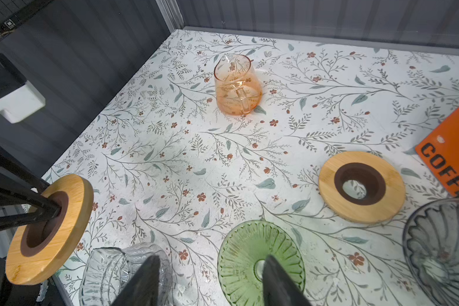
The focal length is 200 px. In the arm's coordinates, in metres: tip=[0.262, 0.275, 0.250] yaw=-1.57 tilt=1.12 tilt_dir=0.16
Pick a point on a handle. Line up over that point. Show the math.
Handle: pixel (241, 94)
Spot straight below the gripper: (257, 289)
Offset right in the image ≈ 0.019 m, ignoring height (the point only appears left of the landing spot because of the viewpoint)
Offset up in the image ≈ 0.289 m
Image right, in the arm's axes = (cos(yaw), sin(yaw)) = (cos(-1.57), sin(-1.57)) = (0.001, -1.000)
Image up, in the arm's axes = (-sin(yaw), cos(yaw)) = (1.000, 0.001)
Move = offset right * image right + offset up * image up = 0.019 * (0.001, -1.000) + 0.289 * (1.000, 0.001) = (0.289, -0.019) m
Target = tip + move = (0.262, 0.275) + (0.289, -0.019) = (0.551, 0.256) m
Distance to move = sqrt(0.289^2 + (-0.019)^2) = 0.290 m
Already lined up (within 0.02 m)? 0.290 >= 0.02, so no
